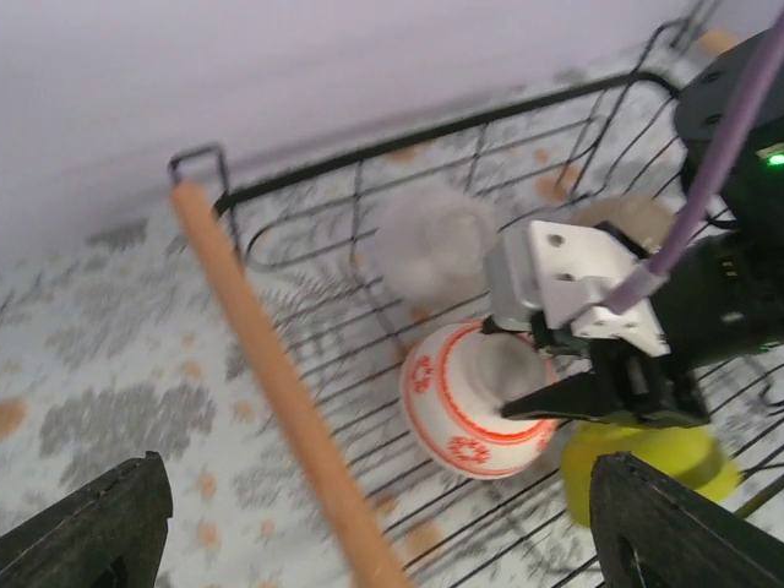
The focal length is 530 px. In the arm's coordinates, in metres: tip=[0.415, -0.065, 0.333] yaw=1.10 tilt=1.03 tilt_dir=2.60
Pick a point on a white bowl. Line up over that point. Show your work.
White bowl: pixel (434, 239)
Going straight down, the gripper lands: below the picture
Offset right in the picture ≈ 0.076 m
Offset up in the picture ≈ 0.252 m
Picture right, in the arm's axes = (cos(yaw), sin(yaw)) = (cos(1.10), sin(1.10)) = (0.454, 0.891)
Picture up, in the arm's axes = (-sin(yaw), cos(yaw)) = (-0.891, 0.454)
Move = offset right × picture right + offset up × picture up = 0.076 × (0.454, 0.891) + 0.252 × (-0.891, 0.454) = (-0.190, 0.182) m
New position = tip + move = (0.415, -0.065) + (-0.190, 0.182) = (0.225, 0.117) m
Distance to move = √((-0.190)² + 0.182²) = 0.263 m
Lined up already (within 0.02 m)? 0.263 ≥ 0.02, so no
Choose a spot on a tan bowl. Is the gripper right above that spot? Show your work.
Tan bowl: pixel (630, 214)
Going straight down, the gripper lands: below the picture
Offset right in the picture ≈ 0.253 m
Offset up in the picture ≈ 0.293 m
Picture right, in the arm's axes = (cos(yaw), sin(yaw)) = (cos(1.10), sin(1.10)) = (0.454, 0.891)
Picture up, in the arm's axes = (-sin(yaw), cos(yaw)) = (-0.891, 0.454)
Move = offset right × picture right + offset up × picture up = 0.253 × (0.454, 0.891) + 0.293 × (-0.891, 0.454) = (-0.146, 0.358) m
New position = tip + move = (0.415, -0.065) + (-0.146, 0.358) = (0.269, 0.293) m
Distance to move = √((-0.146)² + 0.358²) = 0.387 m
Lined up (within 0.02 m)? 0.387 ≥ 0.02, so no
